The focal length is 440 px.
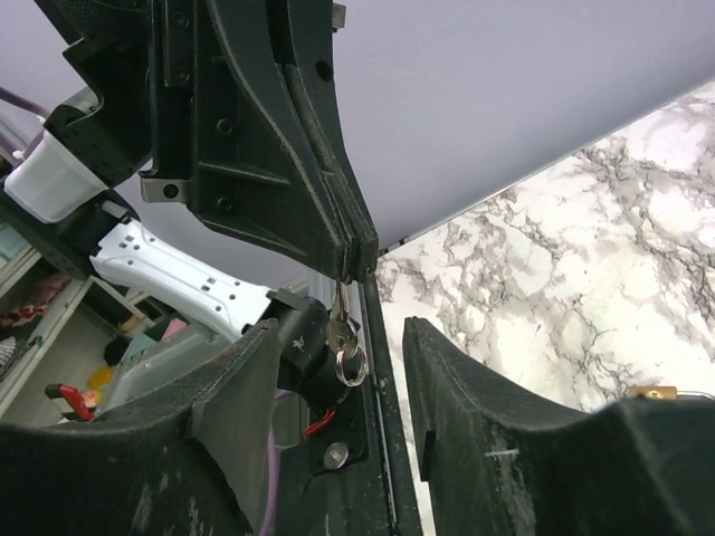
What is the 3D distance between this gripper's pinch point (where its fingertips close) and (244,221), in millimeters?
59

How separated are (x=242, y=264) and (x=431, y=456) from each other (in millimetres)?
702

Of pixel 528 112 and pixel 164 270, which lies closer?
pixel 164 270

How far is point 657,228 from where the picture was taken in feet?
1.502

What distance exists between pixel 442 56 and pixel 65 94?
0.506 meters

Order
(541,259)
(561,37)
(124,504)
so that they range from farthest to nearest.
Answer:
(561,37)
(541,259)
(124,504)

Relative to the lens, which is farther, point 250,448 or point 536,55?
point 536,55

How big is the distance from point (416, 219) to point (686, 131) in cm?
37.8

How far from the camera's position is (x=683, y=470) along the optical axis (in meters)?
0.030

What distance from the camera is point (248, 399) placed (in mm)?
103

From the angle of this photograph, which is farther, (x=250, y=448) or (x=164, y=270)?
(x=164, y=270)

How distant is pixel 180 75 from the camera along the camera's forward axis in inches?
6.31

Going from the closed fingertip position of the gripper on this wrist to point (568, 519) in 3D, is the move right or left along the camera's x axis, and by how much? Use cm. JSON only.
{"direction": "right", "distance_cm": 2.5}

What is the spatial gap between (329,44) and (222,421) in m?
0.143

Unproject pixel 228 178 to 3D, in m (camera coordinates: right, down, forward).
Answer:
(-0.052, -0.037, 0.173)

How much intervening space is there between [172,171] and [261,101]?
0.060 metres

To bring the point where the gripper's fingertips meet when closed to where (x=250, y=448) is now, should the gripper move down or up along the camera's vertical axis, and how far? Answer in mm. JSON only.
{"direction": "down", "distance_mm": 23}

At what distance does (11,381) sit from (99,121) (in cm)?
205.8

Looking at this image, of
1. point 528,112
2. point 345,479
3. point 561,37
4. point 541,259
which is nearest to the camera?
point 345,479

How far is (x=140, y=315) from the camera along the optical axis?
268.4 cm

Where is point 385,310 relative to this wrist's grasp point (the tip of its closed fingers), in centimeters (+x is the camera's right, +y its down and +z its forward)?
(4.0, 3.5, 44.9)

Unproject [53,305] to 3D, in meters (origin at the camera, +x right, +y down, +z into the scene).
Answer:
(-1.636, 0.182, 2.301)

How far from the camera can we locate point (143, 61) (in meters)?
0.243

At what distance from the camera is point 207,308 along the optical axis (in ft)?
1.428

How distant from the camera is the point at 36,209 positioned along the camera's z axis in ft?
1.317

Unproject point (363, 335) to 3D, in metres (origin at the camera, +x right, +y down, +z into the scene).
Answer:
(0.004, 0.086, 0.587)

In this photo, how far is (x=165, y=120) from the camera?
172mm
